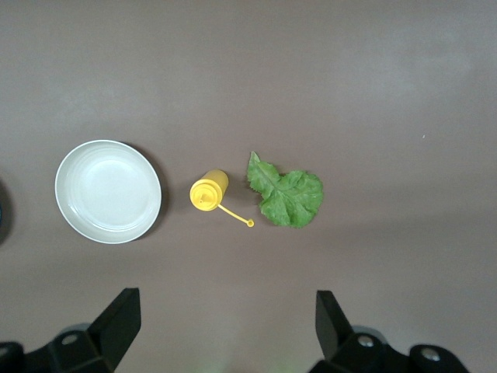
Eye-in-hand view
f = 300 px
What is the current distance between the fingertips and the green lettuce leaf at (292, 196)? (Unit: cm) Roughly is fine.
41
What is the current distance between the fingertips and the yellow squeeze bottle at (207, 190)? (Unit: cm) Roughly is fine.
27
